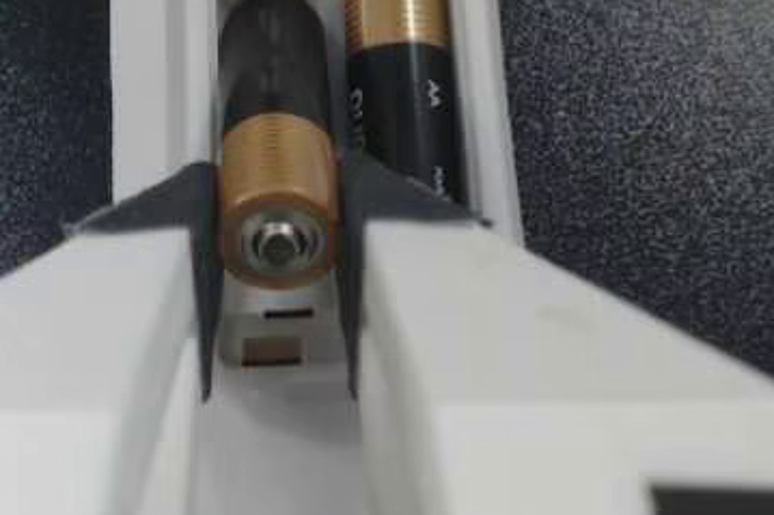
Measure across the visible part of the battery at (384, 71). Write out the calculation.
Real size ≈ 1.4 cm
Endpoints: (347, 75), (454, 65)
Size in pixels = √((454 - 347)² + (75 - 65)²) = 107 px
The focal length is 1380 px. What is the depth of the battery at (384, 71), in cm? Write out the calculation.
Distance from the camera = focal length · real size / size in pixels = 1380 · 1.4 / 107 = 18.1 cm
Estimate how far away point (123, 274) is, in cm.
9.4
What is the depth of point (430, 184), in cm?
17.4
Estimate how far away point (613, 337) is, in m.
0.078
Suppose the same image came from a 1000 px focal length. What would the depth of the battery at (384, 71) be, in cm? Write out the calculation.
Distance from the camera = focal length · real size / size in pixels = 1000 · 1.4 / 107 = 13.1 cm
